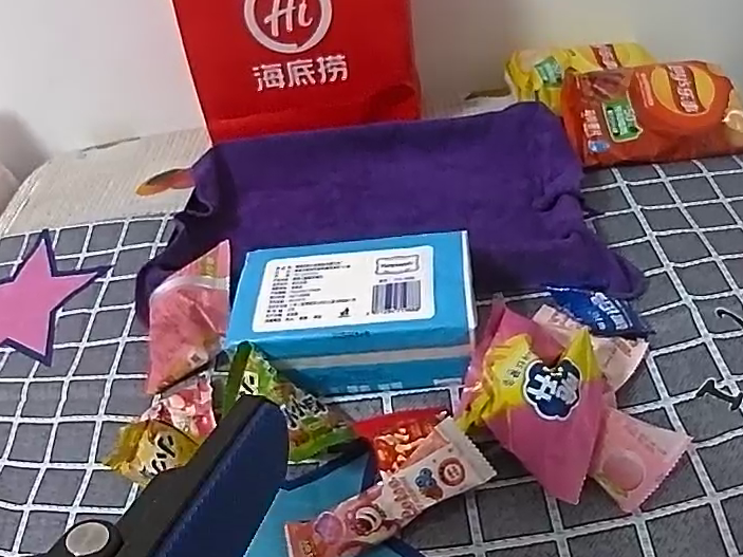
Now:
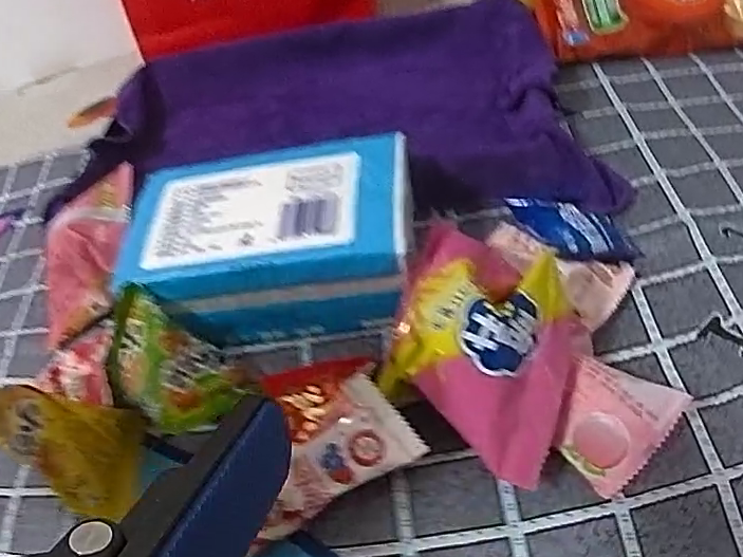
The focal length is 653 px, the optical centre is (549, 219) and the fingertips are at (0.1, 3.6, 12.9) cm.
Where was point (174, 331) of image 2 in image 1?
[283, 383]
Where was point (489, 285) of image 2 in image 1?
[541, 353]
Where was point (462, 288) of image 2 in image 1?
[524, 355]
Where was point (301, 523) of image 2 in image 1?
[396, 530]
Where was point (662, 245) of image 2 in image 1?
[668, 324]
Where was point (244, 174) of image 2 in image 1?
[335, 258]
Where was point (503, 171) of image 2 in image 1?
[541, 262]
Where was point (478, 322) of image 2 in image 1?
[538, 380]
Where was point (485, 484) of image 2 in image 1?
[536, 502]
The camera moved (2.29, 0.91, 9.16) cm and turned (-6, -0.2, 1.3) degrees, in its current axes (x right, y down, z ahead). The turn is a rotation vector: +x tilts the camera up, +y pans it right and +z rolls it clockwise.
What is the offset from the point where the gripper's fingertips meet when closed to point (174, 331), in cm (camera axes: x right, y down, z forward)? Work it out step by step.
In image 1: (283, 383)
Lens distortion: too large to triangulate
Estimated depth ≈ 26.5 cm
Right of the camera ≈ -17.5 cm
Down from the camera ≈ 5.2 cm
From the fingertips = (right, down, depth) − fingertips = (-17.5, 5.2, 26.5) − (0.1, 3.6, 12.9) = (-17.6, 1.6, 13.6) cm
Between the fingers? no
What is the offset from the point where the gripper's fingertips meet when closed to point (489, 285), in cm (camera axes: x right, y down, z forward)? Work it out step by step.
In image 1: (541, 353)
Lens distortion: small
With the camera's turn undone = (541, 353) rotated by (6, 0.2, -1.3) degrees = (546, 283)
Parallax in x = 546 − 489 = 57 px
Pixels from centre = 546 − 549 = -3 px
Depth = (focal length × move right − pixels from centre × move ahead) / parallax = (653 × 2.29 − (-3) × 9.16) / 57 = (1495.37 − (-27.48)) / 57 = 1522.85 / 57 = 26.7 cm
Right of the camera = (x − centre x) × depth / focal length = (489 − 549) × 26.7 / 653 = -2.5 cm
Down from the camera = (y − centre y) × depth / focal length = (285 − 219) × 26.7 / 653 = 2.7 cm
From the fingertips = (right, down, depth) − fingertips = (-2.5, 2.7, 26.7) − (0.1, 3.6, 12.9) = (-2.6, -0.9, 13.8) cm
Between the fingers? no
